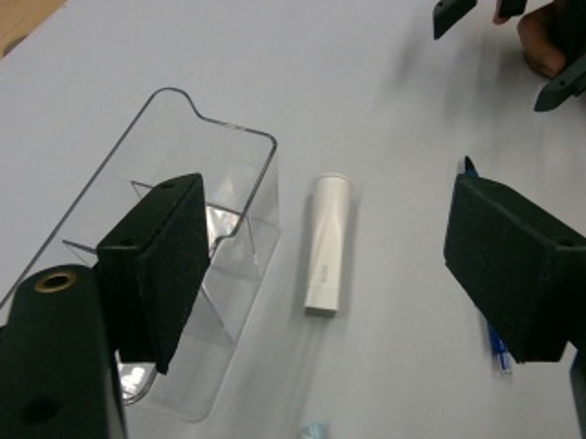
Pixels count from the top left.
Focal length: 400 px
Prompt: Estimate the distance from the camera to pixel (167, 41).
A: 37 centimetres B: 60 centimetres
Response: A

Prompt: Estimate the distance from the camera to pixel (304, 321).
A: 14 centimetres B: 23 centimetres C: 40 centimetres D: 8 centimetres
Response: B

Prompt: Estimate the distance from the camera to pixel (66, 401).
A: 3 centimetres B: 5 centimetres
Response: B

Prompt: Estimate the distance from the camera to pixel (484, 324).
A: 52 centimetres B: 23 centimetres C: 35 centimetres
Response: B

Prompt: Estimate the distance from the camera to pixel (32, 143).
A: 21 centimetres B: 31 centimetres
Response: B

Prompt: Estimate the distance from the camera to pixel (125, 52).
A: 20 centimetres B: 6 centimetres C: 11 centimetres D: 37 centimetres
Response: D

Prompt: Taking 10 centimetres as the threshold, is pixel (147, 244) beyond it from the camera?
A: Yes B: No
Response: B

Prompt: What's the 3D distance pixel (484, 324) to pixel (32, 143)?
A: 20 centimetres B: 35 centimetres C: 61 centimetres D: 107 centimetres
Response: B

